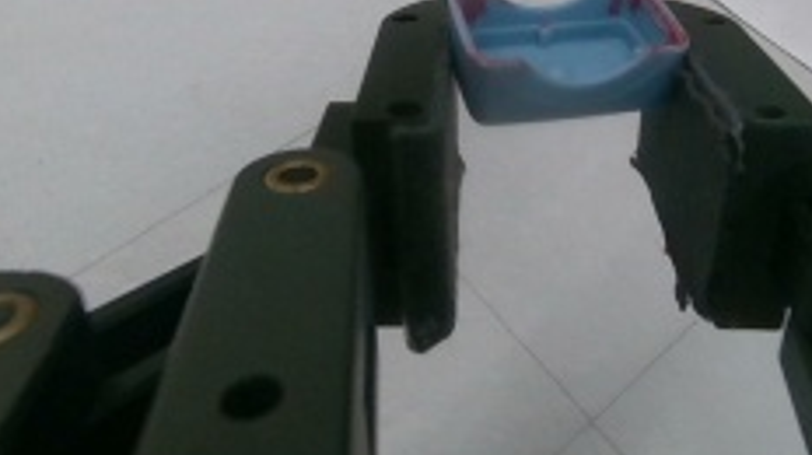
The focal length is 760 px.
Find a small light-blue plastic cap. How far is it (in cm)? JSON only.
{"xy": [565, 47], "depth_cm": 8.4}
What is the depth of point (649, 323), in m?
0.16
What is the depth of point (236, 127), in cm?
18.3
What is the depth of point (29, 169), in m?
0.17
